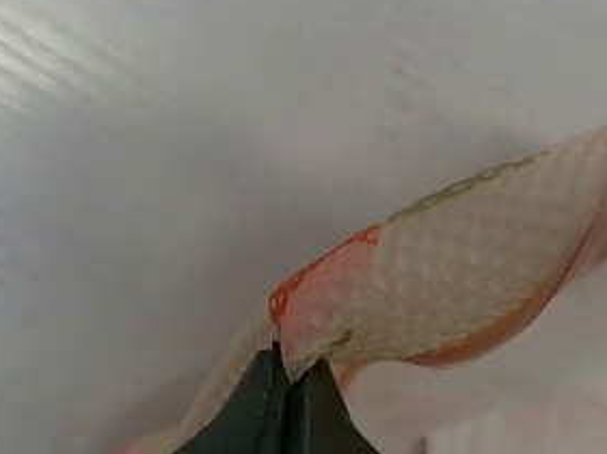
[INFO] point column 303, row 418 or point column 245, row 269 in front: point column 303, row 418
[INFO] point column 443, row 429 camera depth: 9 inches
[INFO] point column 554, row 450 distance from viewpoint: 10 inches
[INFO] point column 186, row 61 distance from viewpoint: 8 inches
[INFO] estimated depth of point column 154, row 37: 8 inches
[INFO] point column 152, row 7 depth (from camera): 8 inches
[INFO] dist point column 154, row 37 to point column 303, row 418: 5 inches
